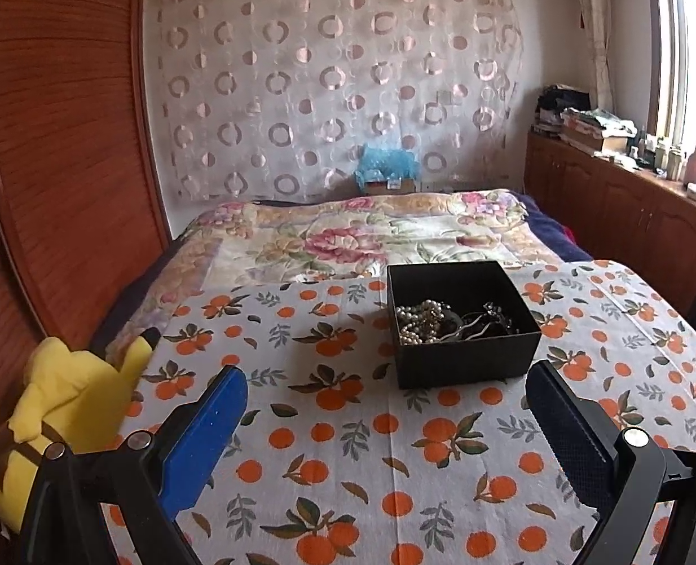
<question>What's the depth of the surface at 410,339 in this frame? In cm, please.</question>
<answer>32.2</answer>
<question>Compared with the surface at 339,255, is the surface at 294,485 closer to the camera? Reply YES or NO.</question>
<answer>YES</answer>
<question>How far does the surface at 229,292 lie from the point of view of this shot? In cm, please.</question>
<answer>45.2</answer>
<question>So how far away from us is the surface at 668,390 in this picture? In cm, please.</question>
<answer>23.5</answer>
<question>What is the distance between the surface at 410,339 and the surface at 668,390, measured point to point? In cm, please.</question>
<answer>29.3</answer>
